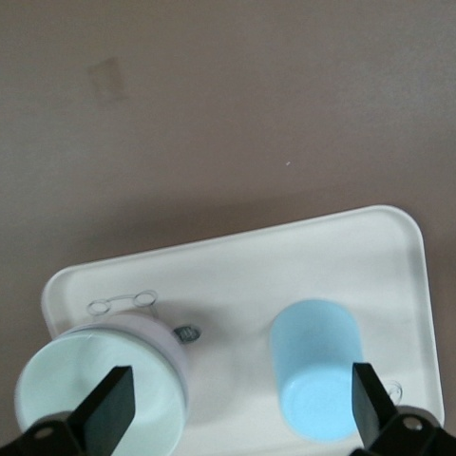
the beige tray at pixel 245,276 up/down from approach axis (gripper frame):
0.6 inches up
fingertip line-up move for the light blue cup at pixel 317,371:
1.6 inches to the right, 1.0 inches down
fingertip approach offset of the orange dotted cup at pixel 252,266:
can't see any orange dotted cup
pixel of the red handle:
not visible
